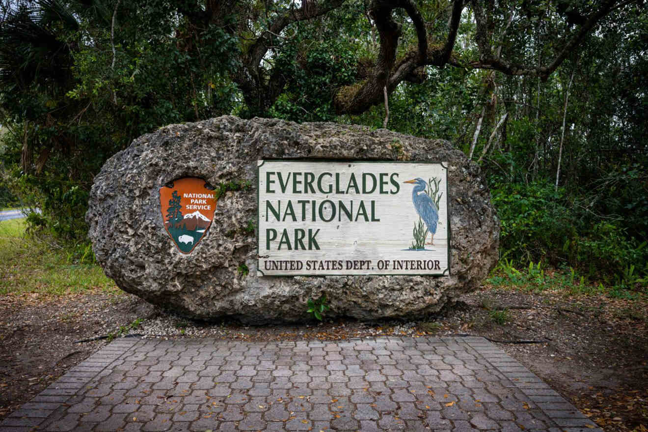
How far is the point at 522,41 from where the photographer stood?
8719 millimetres

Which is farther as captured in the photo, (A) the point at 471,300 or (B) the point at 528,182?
(B) the point at 528,182

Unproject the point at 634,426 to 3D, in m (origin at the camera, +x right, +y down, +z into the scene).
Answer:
(2.02, 1.37, 2.96)

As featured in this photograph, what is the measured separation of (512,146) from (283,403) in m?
7.84

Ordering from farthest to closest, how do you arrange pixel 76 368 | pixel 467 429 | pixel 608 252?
1. pixel 608 252
2. pixel 76 368
3. pixel 467 429

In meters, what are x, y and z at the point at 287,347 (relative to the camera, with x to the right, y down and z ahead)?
(-0.35, 1.25, 4.32)

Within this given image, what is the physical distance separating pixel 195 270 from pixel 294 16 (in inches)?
256

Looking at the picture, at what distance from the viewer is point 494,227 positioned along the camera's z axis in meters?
4.89

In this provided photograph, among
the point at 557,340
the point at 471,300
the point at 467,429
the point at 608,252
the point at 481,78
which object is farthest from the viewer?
the point at 481,78

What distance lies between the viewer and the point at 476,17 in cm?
727

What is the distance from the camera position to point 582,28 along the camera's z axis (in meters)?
6.45

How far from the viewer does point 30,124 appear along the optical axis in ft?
27.8

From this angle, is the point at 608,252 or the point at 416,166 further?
the point at 608,252

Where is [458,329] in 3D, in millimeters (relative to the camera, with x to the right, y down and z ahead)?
(1426, 1204, 4832)

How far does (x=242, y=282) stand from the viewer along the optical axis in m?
4.55

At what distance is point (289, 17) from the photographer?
9.21 meters

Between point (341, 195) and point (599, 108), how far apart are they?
22.2ft

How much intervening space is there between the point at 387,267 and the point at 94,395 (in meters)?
2.83

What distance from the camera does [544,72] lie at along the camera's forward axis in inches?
294

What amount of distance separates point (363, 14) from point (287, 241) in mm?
7775

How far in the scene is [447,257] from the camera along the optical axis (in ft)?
15.6

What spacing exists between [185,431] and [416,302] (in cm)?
265

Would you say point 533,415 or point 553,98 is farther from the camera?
point 553,98
